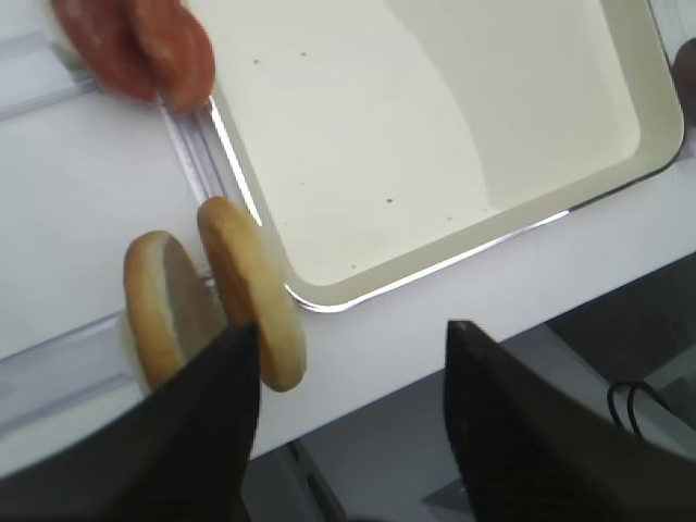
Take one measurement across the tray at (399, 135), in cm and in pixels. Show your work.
True size ≈ 26.0 cm
Opposite edges: (233, 165), (658, 40)
Size in the image = √((658 - 233)² + (165 - 40)²) = 443 px
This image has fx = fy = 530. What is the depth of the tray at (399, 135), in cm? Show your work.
Depth = focal length × true size / size in the image = 530 × 26.0 / 443 = 31.1 cm
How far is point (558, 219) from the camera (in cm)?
31.3
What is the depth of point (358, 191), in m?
0.291
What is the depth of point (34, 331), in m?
0.267
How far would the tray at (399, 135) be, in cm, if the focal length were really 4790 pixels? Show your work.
Depth = focal length × true size / size in the image = 4790 × 26.0 / 443 = 281.1 cm
